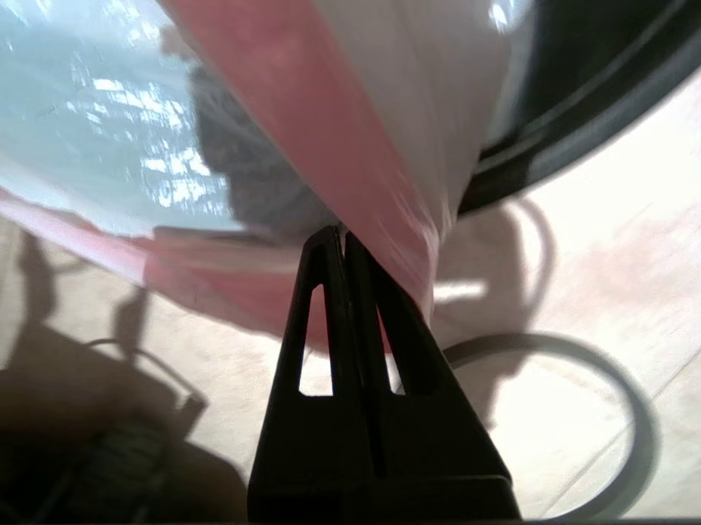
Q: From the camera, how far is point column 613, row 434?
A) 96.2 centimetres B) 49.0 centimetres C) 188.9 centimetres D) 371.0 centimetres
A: B
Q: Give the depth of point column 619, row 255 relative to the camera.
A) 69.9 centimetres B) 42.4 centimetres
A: B
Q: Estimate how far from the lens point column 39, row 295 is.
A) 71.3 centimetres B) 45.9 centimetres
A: B
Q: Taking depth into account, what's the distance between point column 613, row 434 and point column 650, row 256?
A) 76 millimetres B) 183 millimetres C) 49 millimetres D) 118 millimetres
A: B
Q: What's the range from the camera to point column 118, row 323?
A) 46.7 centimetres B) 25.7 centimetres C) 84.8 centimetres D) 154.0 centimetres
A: A
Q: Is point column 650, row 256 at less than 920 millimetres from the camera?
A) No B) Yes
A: B
